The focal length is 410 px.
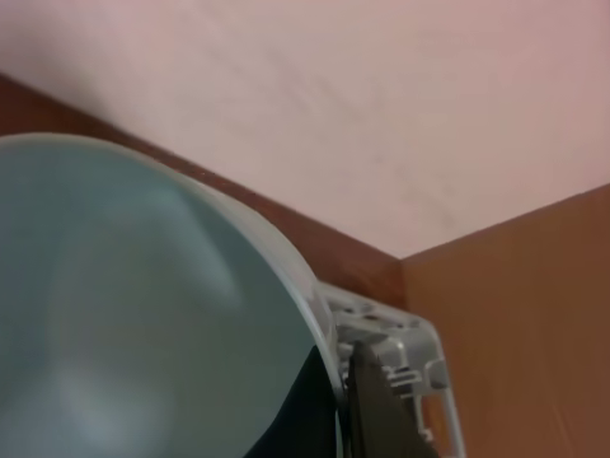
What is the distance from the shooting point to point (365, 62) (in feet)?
0.979

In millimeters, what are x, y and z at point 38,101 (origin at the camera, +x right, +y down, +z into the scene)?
(-188, -91, 303)

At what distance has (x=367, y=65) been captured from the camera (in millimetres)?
301

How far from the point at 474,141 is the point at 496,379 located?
31.2 cm

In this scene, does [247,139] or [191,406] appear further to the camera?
[247,139]

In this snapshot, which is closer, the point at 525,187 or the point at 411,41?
the point at 411,41

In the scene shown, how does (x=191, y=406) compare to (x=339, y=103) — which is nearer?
(x=191, y=406)

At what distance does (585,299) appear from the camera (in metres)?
0.471

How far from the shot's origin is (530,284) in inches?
20.34

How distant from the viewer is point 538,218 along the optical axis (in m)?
0.532

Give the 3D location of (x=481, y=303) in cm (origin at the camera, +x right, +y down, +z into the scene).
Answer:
(24.3, 10.2, 55.1)

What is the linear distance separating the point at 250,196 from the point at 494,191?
28.8 cm

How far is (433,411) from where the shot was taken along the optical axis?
1.427 feet

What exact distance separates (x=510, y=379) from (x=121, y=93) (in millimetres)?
524

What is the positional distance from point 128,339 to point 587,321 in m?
0.513

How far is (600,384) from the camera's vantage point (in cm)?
43.9

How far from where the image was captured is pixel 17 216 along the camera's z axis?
12.1cm

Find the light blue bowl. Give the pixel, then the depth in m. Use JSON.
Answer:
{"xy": [97, 319], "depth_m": 0.141}
